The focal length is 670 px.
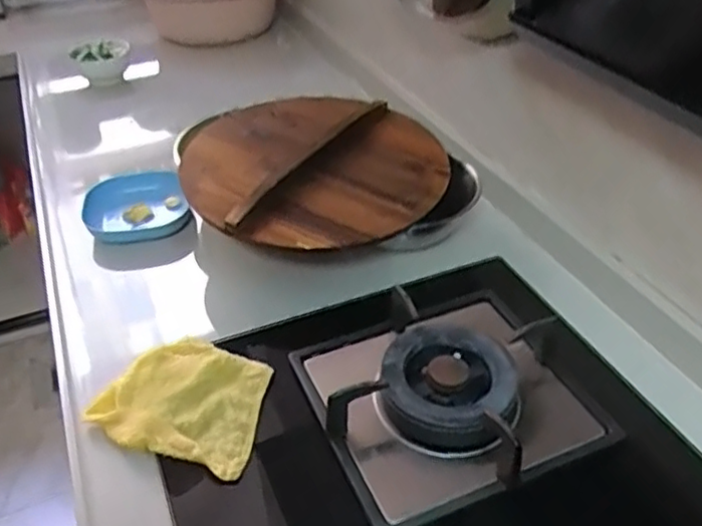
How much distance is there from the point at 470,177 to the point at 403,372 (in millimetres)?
302

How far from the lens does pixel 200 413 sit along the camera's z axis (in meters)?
0.64

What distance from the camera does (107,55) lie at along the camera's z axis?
1213mm

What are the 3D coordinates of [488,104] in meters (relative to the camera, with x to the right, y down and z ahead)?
(0.186, -0.214, 0.905)

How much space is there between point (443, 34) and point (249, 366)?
1.732 ft

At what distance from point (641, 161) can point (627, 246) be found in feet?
0.31

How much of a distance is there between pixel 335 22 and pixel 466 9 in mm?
531

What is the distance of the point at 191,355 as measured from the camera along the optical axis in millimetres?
674

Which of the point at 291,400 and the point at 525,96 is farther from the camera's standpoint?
the point at 291,400

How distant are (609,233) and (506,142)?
21.8cm

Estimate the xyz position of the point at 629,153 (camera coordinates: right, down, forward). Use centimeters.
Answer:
(28.9, -11.4, 69.7)

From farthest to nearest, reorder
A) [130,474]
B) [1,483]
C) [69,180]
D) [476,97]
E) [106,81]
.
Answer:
[69,180] > [1,483] > [106,81] > [476,97] > [130,474]

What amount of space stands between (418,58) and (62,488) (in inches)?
45.64

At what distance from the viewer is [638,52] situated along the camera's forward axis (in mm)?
1735

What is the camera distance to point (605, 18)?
165.8cm

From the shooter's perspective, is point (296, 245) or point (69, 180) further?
point (69, 180)

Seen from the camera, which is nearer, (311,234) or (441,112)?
(311,234)

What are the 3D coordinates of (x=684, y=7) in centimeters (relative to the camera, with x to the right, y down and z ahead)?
(82.8, -63.5, 166.8)

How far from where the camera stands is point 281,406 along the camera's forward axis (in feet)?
5.03

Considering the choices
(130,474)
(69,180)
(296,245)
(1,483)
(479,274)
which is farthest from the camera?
(69,180)

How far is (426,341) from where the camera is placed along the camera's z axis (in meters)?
0.66

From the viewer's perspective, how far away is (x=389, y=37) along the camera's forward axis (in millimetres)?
1009

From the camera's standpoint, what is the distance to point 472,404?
1.983 ft
